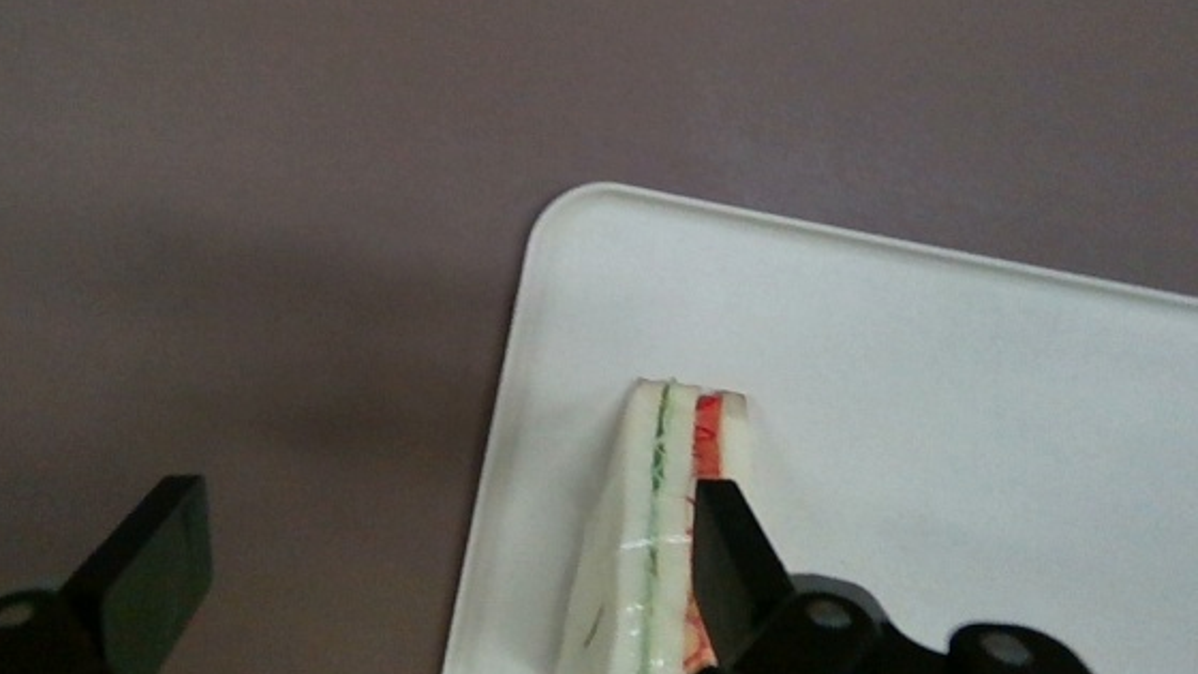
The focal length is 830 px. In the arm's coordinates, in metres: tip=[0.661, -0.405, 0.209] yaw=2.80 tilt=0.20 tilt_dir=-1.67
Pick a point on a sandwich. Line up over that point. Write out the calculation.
Sandwich: at (657, 557)
Where the gripper would land: (513, 357)
Offset right in the picture ≈ 0.056 m
Offset up in the picture ≈ -0.068 m
Picture right, in the arm's axes = (cos(yaw), sin(yaw)) = (cos(2.80), sin(2.80)) = (-0.942, 0.335)
Picture up, in the arm's axes = (-sin(yaw), cos(yaw)) = (-0.335, -0.942)
Move = offset right * picture right + offset up * picture up = 0.056 * (-0.942, 0.335) + (-0.068) * (-0.335, -0.942) = (-0.030, 0.083) m
New position = tip + move = (0.661, -0.405) + (-0.030, 0.083) = (0.631, -0.322) m
Length of the move = sqrt((-0.030)^2 + 0.083^2) = 0.088 m
Already lined up (within 0.02 m)? 0.088 >= 0.02, so no
